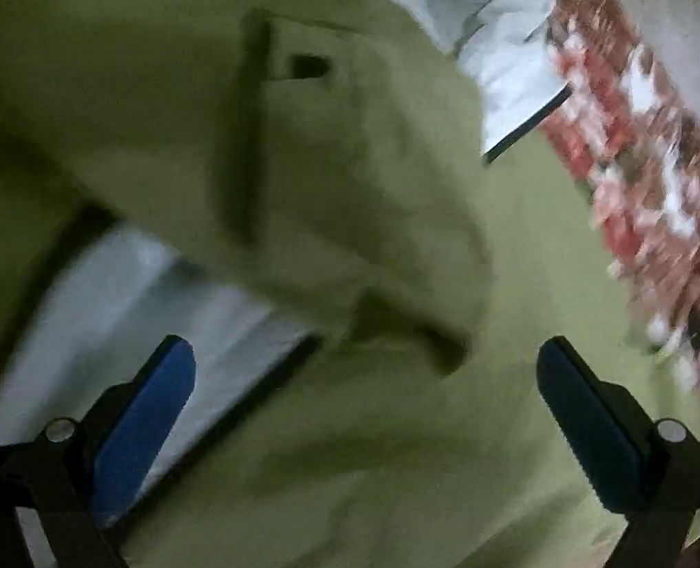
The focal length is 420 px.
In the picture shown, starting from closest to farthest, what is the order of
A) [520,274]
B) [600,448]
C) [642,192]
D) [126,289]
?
[600,448]
[126,289]
[520,274]
[642,192]

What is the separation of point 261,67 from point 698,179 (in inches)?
31.73

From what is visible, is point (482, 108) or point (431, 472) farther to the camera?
point (482, 108)

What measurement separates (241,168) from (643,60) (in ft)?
2.33

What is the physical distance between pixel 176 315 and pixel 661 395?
16.46 inches

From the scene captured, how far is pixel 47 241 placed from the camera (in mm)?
123

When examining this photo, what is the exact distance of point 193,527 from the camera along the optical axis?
125 millimetres

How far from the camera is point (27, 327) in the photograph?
0.11 metres

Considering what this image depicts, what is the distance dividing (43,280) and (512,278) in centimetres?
22.7

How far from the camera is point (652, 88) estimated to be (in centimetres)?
52.5

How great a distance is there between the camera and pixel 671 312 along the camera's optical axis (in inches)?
18.84

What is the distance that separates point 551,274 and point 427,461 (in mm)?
146

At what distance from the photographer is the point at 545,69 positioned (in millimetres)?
286

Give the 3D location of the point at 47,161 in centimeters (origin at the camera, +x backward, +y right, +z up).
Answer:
(-12.8, -11.9, 4.3)

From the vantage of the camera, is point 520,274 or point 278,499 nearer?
point 278,499

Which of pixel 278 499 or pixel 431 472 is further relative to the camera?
pixel 431 472

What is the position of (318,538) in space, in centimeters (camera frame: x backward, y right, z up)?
(-14.6, -1.3, -10.2)

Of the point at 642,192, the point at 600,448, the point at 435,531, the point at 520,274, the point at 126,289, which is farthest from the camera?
the point at 642,192

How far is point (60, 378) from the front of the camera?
115 millimetres

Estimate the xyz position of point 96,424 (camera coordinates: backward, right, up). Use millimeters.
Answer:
(-73, -53, -31)

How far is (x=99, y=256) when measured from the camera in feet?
0.43

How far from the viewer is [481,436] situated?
0.633 feet
